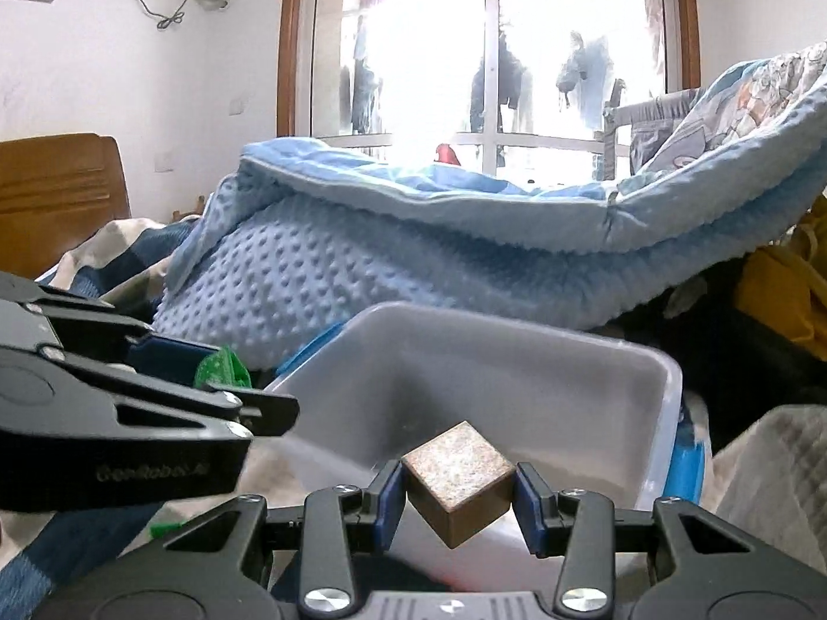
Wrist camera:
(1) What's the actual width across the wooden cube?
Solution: roughly 3.2cm
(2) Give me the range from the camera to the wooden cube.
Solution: Estimated at 12.6cm.
